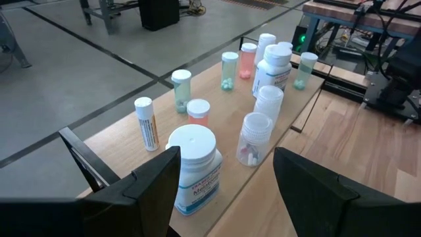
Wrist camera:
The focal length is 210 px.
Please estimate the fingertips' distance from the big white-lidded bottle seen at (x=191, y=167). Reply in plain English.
Straight-line range from the fingertips to the big white-lidded bottle seen at (x=191, y=167): 66 millimetres.
